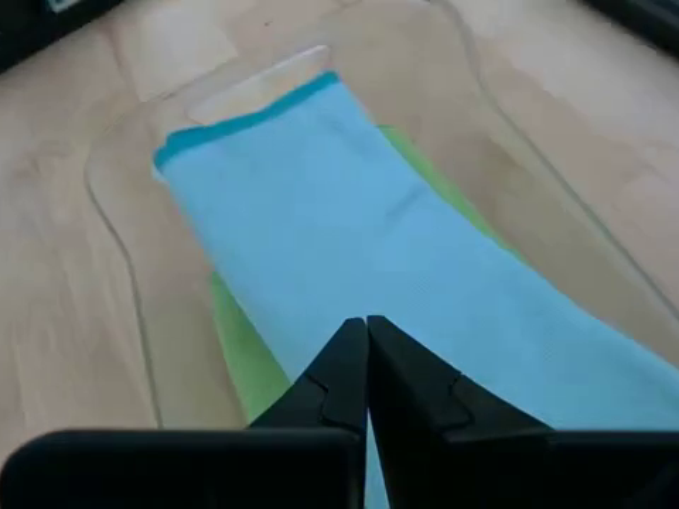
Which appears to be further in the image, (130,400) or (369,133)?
(130,400)

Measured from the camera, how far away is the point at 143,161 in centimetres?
33.9

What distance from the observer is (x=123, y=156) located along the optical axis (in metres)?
0.346

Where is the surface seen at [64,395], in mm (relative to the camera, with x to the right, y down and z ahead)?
(-165, 84, 265)

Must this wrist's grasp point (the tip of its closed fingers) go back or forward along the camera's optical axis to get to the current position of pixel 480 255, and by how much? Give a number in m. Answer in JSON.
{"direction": "forward", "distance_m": 0.068}

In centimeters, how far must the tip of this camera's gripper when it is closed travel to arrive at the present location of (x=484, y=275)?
8.2

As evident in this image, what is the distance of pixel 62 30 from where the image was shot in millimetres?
433

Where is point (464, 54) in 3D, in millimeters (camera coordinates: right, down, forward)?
(86, -138, 320)

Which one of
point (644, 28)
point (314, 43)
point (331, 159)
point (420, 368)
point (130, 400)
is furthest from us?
point (314, 43)

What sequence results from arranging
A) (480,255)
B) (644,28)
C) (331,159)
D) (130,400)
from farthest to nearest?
(644,28) > (130,400) > (331,159) > (480,255)

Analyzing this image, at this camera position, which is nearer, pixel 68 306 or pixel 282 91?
pixel 68 306

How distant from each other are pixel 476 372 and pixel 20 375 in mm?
277

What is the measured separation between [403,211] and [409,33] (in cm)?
21.3

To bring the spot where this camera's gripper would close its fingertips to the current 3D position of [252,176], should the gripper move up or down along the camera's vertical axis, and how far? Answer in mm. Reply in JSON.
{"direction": "up", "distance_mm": 53}

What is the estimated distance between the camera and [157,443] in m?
0.034

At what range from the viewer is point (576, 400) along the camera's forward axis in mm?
151

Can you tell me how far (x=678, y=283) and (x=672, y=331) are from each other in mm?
25

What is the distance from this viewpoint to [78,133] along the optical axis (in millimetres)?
370

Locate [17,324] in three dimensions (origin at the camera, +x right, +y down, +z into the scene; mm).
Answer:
(-216, 47, 295)

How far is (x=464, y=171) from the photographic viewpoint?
27.9 cm

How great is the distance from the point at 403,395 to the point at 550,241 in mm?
205

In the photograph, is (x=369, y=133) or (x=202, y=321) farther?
(x=202, y=321)

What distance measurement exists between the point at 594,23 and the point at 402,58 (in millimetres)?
126

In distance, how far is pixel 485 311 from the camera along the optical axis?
0.168 meters

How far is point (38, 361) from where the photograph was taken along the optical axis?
0.916 ft

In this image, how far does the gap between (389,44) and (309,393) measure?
328 mm

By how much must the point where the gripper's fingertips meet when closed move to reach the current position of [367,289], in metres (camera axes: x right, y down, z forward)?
(0.005, -0.006, 0.065)
